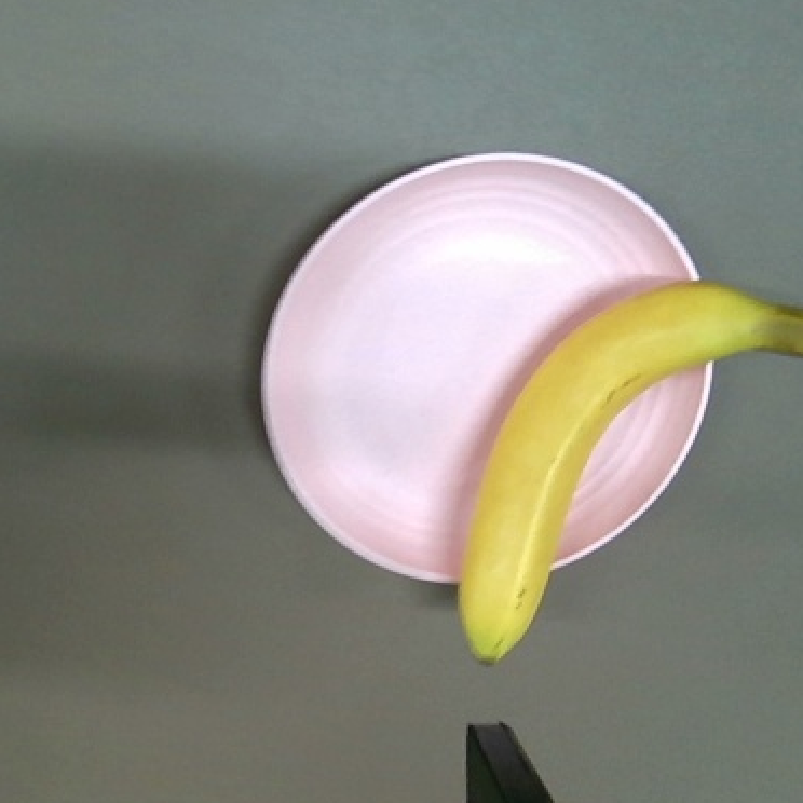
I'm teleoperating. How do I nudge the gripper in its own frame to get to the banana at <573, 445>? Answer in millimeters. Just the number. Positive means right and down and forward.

[136, -35, 188]

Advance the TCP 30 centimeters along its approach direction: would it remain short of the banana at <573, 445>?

no

